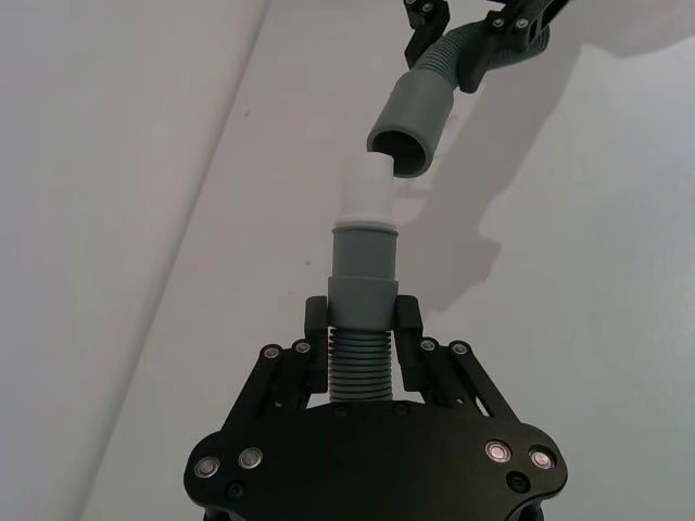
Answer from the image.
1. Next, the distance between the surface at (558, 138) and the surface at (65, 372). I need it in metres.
0.461
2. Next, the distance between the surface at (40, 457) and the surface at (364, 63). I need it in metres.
0.525
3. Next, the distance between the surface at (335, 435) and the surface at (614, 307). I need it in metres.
0.238
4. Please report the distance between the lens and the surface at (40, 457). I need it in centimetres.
32.4
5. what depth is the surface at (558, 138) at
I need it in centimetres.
36.5
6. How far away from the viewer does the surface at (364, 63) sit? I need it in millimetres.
542
